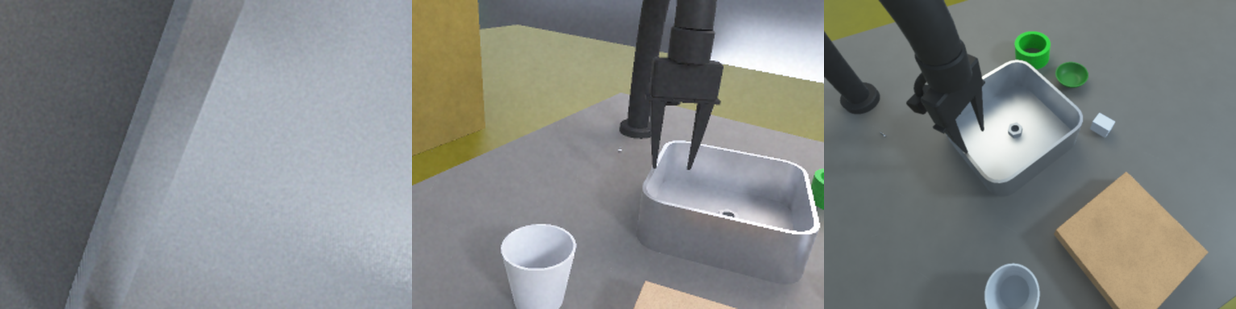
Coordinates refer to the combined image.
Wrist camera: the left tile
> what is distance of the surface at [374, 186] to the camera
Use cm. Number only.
18.9
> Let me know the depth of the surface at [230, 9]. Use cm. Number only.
8.5
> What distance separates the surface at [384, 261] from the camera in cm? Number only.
20.0
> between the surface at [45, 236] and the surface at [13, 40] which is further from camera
surface at [45, 236]
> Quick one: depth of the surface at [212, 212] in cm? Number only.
19.2
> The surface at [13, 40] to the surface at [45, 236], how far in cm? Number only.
6.2
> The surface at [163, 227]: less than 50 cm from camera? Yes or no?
yes
